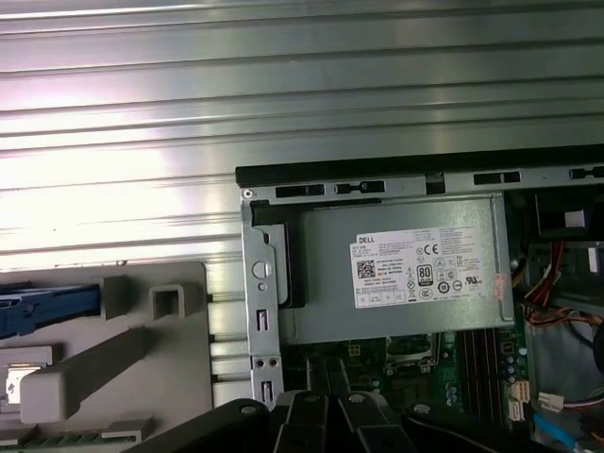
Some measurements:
(1) Who's farther from the camera here, the grey holder at column 112, row 363 or the point at column 306, row 25?
Solution: the point at column 306, row 25
(2) Camera-wise, the point at column 430, row 187 or the point at column 409, row 351, which is closer?
Solution: the point at column 430, row 187
(3) Which is nearer to the camera, would you say: the point at column 266, row 383 or the point at column 54, row 342?
Solution: the point at column 266, row 383
(4) Is distance camera to the point at column 259, row 381 smaller than 11cm?
Solution: no
(5) Quick one: depth of the point at column 388, row 86 in cm?
Solution: about 38.4cm
(6) distance from the point at column 388, row 86 to the grey holder at column 112, row 363 in cm?
Solution: about 36.2cm
(7) Measure the point at column 430, row 187 to the point at column 409, row 351, straight line. I need it in cm.
Solution: about 20.2cm
